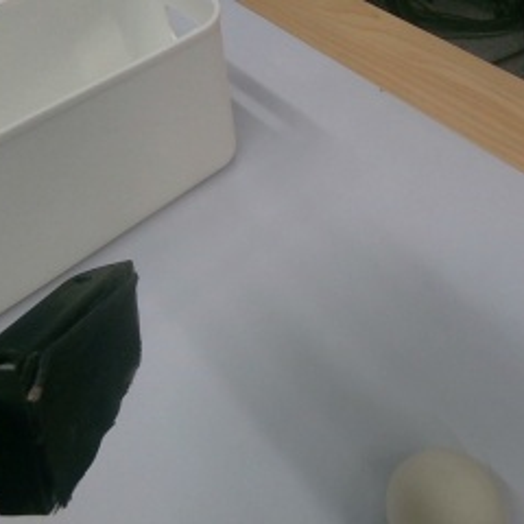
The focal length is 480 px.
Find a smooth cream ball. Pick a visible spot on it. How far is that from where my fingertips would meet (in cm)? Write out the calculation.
Where the fingertips would meet: pixel (327, 288), depth ≈ 11.2 cm
Smooth cream ball: pixel (442, 490), depth ≈ 15.8 cm
Forward = object depth - fingertip depth = 15.8 - 11.2 = 4.6 cm
Right of the fingertips ≈ 4.2 cm
Down from the fingertips ≈ 7.0 cm
Distance = sqrt(forward^2 + right^2 + down^2) = sqrt(4.6^2 + 4.2^2 + 7.0^2) = 9.4 cm
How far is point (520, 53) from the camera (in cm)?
130.5
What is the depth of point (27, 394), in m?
0.054
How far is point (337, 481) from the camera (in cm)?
19.4
